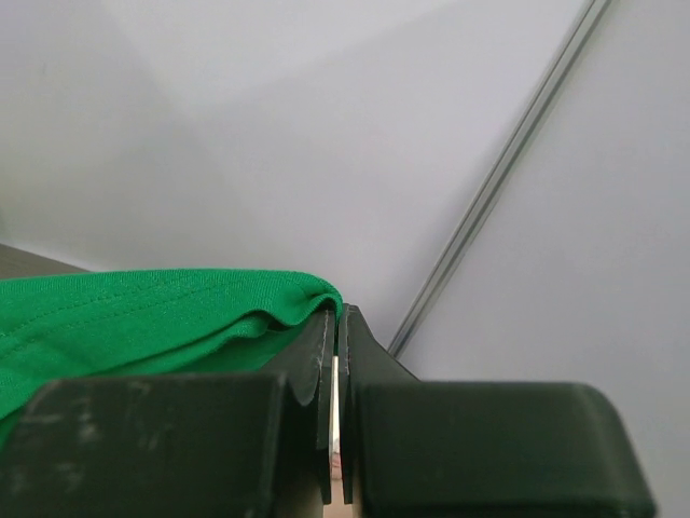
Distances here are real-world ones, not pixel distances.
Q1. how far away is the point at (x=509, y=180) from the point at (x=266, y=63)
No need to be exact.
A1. 0.47 m

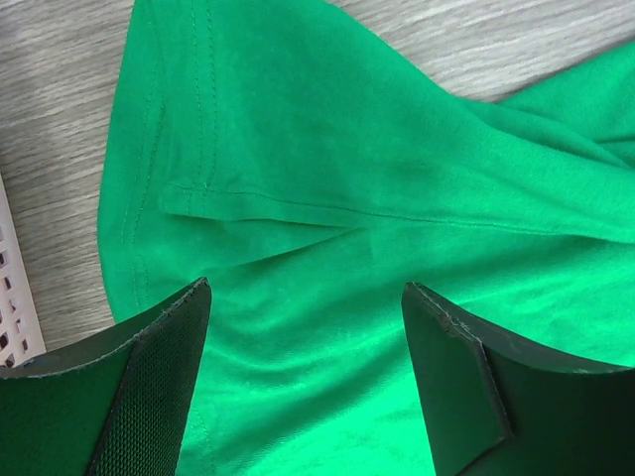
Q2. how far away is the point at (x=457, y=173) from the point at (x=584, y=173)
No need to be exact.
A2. 0.05 m

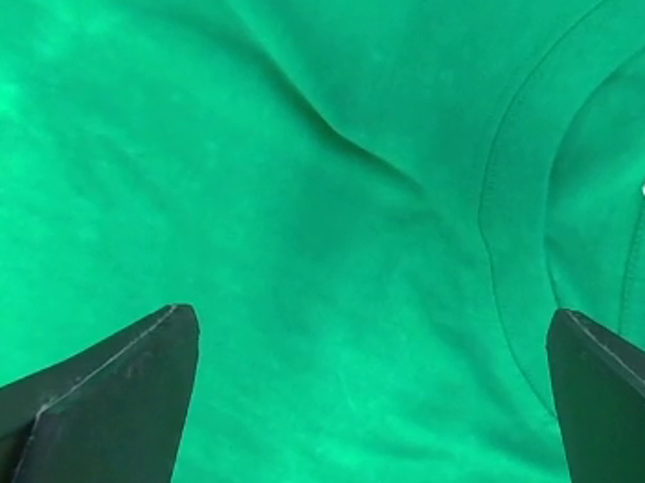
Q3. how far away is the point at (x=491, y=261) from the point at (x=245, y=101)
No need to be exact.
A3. 0.10 m

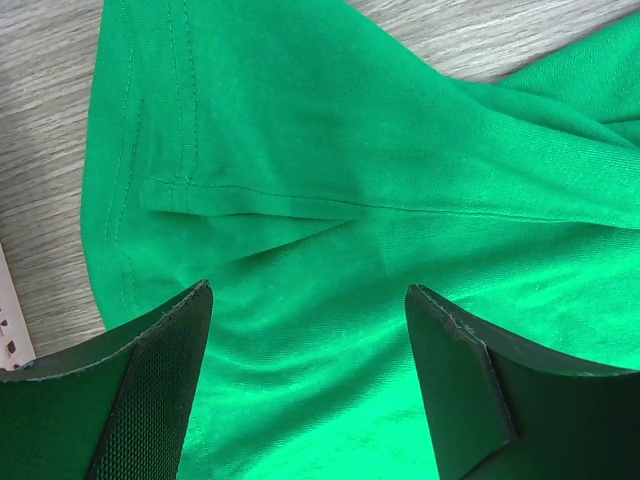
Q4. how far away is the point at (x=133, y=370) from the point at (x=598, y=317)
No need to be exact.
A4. 0.19 m

